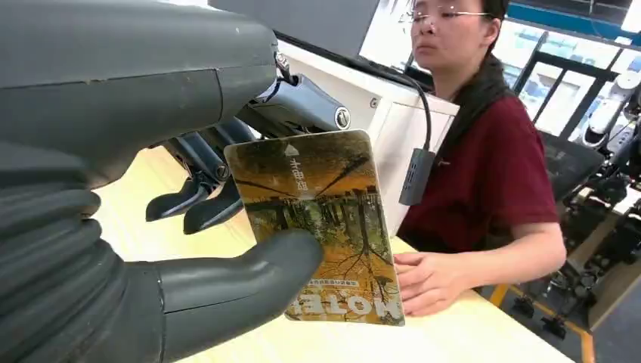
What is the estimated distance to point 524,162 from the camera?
1.847 feet

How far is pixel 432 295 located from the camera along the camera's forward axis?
0.424 meters

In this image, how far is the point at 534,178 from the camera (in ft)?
1.824

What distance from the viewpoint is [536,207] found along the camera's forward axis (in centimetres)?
54.1

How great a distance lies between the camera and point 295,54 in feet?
1.476

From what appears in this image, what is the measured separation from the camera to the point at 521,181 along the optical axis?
558 mm

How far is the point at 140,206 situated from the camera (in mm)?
459

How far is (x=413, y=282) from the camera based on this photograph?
0.418 m
